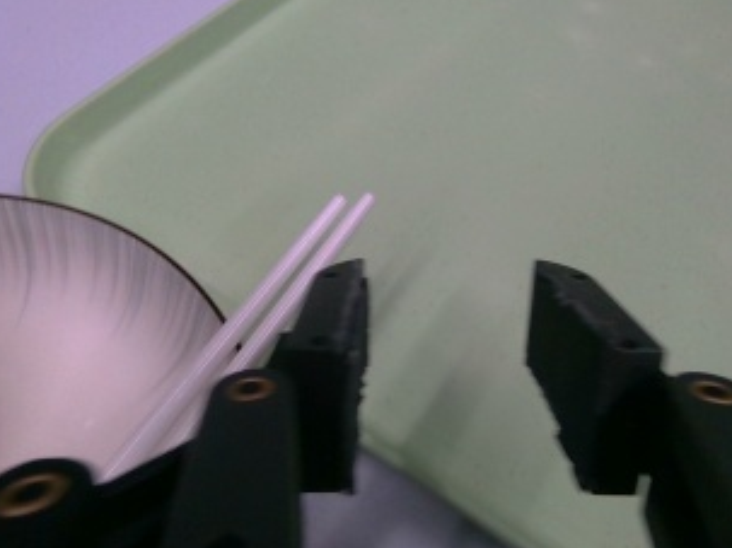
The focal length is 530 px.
Give the 3D distance separating the chopsticks @ (x=300, y=254) and the plate @ (x=25, y=329).
Answer:
78 millimeters
Using depth, how far is the spot at pixel (x=588, y=404) from the spot at pixel (x=658, y=13)?
Answer:
245 millimeters
Can you tell if the plate @ (x=25, y=329) is more than 300 millimeters away from the camera?
Answer:
Nope
Can you tell me which is farther away, the spot at pixel (x=520, y=218) or the spot at pixel (x=658, y=13)?
Answer:
The spot at pixel (x=658, y=13)
